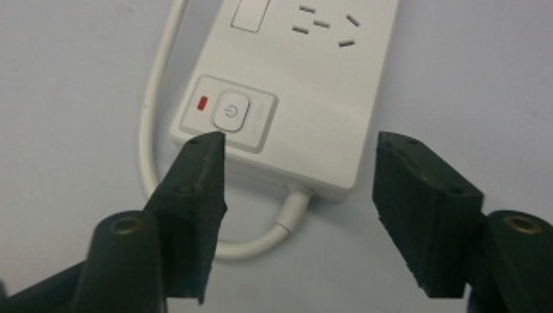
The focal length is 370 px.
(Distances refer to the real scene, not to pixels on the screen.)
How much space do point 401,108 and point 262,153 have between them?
83 millimetres

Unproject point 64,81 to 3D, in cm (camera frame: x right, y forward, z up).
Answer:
(-11.4, 19.3, 4.0)

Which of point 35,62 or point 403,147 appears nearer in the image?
point 403,147

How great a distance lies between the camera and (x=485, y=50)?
20.6 centimetres

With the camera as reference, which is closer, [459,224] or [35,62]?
[459,224]

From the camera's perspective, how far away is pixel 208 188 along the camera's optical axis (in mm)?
81

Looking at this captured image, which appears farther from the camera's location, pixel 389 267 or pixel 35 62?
pixel 35 62

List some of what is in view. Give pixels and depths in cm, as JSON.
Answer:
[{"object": "power strip", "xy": [315, 43], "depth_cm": 17.6}, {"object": "round power button", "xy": [231, 112], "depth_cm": 16.1}]

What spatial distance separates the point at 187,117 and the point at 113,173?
52mm

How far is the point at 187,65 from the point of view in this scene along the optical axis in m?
0.20

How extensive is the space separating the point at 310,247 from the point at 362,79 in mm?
81

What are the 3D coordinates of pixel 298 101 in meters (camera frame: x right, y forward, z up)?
(0.010, 0.167, 0.025)

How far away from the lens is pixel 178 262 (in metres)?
0.08

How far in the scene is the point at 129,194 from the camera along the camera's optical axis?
0.582 ft

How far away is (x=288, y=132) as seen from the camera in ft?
0.53

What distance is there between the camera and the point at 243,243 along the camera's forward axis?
0.17m

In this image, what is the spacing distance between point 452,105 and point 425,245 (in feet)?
0.46

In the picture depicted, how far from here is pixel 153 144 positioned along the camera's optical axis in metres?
0.18
